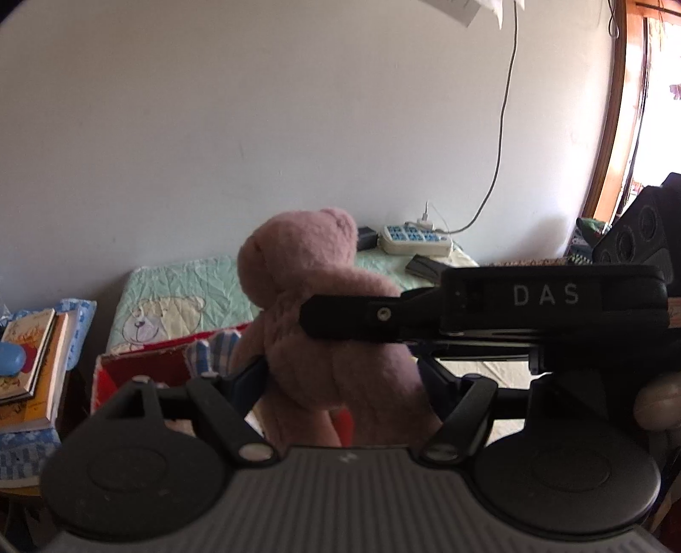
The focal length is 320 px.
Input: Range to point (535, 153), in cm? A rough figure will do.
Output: Its depth is about 85 cm.
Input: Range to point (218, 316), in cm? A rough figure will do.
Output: Its depth is about 48 cm.
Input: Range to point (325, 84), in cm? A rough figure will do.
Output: Its depth is about 54 cm.
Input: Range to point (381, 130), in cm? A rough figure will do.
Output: Its depth is about 64 cm.
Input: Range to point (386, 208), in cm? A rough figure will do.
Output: Its depth is about 75 cm.
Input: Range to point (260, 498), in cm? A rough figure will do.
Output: Its depth is about 4 cm.
